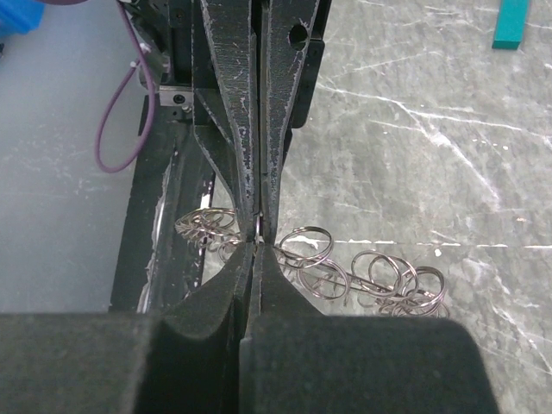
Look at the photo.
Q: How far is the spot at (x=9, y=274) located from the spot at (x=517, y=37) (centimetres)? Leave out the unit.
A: 70.3
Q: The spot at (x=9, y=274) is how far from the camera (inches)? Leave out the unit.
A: 20.5
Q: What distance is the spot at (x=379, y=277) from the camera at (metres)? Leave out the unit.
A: 0.381
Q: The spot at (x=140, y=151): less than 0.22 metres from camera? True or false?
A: False.
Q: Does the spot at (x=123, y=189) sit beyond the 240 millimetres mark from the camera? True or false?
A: True.
